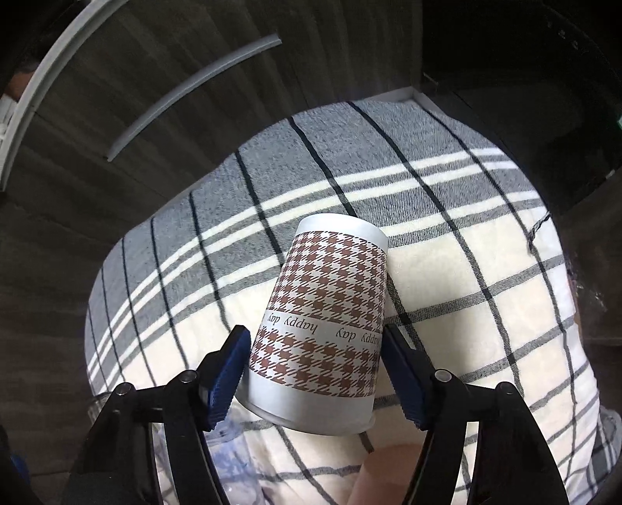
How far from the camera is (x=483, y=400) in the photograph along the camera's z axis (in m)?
0.059

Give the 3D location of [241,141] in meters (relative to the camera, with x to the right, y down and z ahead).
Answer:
(-0.236, -0.407, 0.672)

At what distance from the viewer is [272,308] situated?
101 mm

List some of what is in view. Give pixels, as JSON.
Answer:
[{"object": "pink cup", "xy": [383, 478]}]

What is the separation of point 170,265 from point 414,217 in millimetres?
216

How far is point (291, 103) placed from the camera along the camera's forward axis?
0.603 meters

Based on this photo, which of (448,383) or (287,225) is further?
(287,225)

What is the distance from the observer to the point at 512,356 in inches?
4.63

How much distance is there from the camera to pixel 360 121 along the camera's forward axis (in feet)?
0.599

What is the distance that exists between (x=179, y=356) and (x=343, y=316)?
0.170 metres

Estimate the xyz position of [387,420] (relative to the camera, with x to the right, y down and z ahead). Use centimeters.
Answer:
(4.9, 10.3, 13.2)

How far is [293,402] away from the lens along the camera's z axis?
77 mm

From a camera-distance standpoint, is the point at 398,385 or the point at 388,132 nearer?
the point at 398,385

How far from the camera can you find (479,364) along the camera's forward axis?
0.124 metres

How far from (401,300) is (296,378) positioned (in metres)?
0.094

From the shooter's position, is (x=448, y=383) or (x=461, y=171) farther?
(x=461, y=171)

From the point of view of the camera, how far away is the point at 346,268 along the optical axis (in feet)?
0.326

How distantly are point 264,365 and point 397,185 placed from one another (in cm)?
14.9
